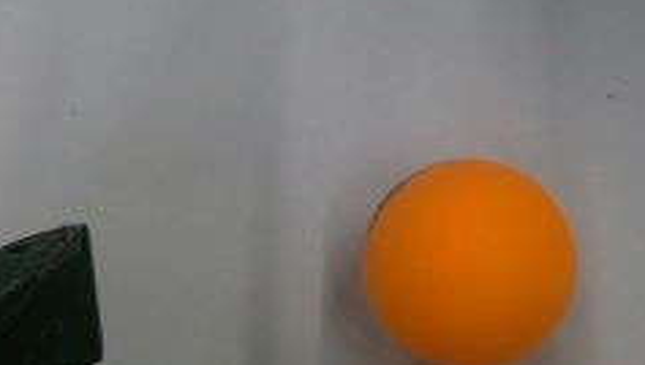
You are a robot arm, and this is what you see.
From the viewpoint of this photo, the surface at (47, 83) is 0.163 metres away.
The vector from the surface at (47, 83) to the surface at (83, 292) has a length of 0.102 metres.
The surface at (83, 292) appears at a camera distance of 0.081 metres.
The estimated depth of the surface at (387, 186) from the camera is 0.144 metres.
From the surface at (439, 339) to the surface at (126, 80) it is 0.109 metres.
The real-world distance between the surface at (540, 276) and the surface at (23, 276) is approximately 0.079 metres.
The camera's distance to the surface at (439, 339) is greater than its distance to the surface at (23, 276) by 0.029 metres.
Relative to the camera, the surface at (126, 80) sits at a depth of 0.161 metres.
